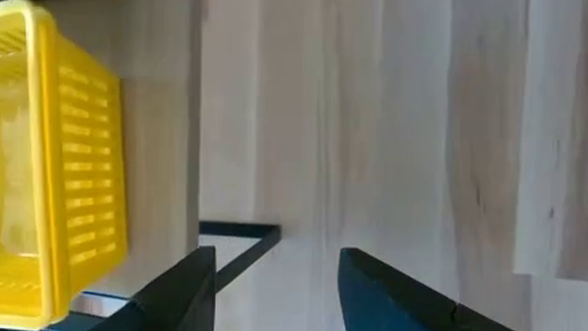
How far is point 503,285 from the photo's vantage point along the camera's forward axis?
29.8 centimetres

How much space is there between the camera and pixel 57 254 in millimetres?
143

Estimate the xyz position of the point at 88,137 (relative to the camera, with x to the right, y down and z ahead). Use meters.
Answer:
(-0.084, -0.011, 0.172)

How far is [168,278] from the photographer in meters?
0.081

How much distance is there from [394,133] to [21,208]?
241 mm

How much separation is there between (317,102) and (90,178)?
197 mm

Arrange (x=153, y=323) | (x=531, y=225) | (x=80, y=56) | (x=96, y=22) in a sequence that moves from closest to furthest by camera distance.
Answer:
(x=153, y=323) < (x=80, y=56) < (x=96, y=22) < (x=531, y=225)

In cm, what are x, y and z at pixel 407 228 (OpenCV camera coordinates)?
(7.8, 4.4, 31.4)

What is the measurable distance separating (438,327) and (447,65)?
10.66 inches

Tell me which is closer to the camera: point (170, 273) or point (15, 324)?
point (170, 273)

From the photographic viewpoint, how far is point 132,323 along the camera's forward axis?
63mm

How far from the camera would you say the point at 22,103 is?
215 mm

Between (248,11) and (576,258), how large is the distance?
28.2cm

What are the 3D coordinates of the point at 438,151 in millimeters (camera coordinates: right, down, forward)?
(96, -9, 310)

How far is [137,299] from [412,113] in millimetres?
272

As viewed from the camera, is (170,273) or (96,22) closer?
(170,273)

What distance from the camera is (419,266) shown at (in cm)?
31.1

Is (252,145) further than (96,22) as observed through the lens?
Yes

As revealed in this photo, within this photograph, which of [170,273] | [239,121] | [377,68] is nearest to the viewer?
[170,273]

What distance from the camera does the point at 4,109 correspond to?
0.714ft

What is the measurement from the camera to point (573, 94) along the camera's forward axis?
291mm

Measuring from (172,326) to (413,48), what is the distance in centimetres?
29.1

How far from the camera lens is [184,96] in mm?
197
